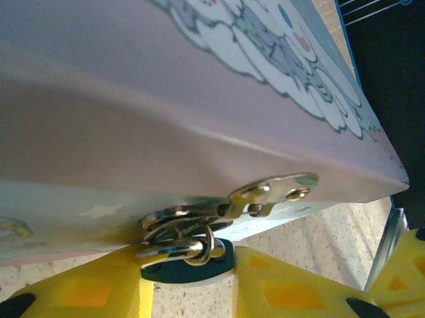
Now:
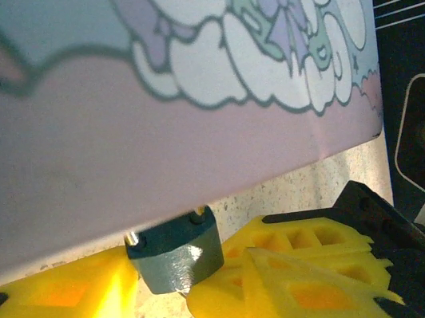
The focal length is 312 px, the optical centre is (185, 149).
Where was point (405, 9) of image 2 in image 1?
[372, 3]
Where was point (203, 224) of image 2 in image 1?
moved
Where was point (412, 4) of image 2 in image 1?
out of view
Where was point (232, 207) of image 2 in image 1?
hidden
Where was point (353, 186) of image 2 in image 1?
moved
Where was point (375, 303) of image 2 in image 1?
on the gripper
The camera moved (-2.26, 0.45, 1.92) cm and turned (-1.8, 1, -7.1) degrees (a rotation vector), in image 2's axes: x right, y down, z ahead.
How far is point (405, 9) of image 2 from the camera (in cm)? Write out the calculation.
Same point in image 1: (372, 3)
Lens distortion: small
With the camera's turn undone = (372, 3) rotated by (1.8, -1, 7.1) degrees = (384, 17)
Parallax in x = 384 - 405 = -21 px
Pixels from centre = 384 - 185 = 199 px
Depth = (focal length · move right - pixels from centre · move ahead) / parallax = (312 · (-2.26) - 199 · 1.92) / (-21) = (-705.12 - 382.08) / (-21) = -1087.2 / (-21) = 51.8 cm
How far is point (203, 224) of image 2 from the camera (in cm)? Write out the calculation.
Same point in image 1: it moved, so can't triangulate
Depth by eye ≈ 8.1 cm
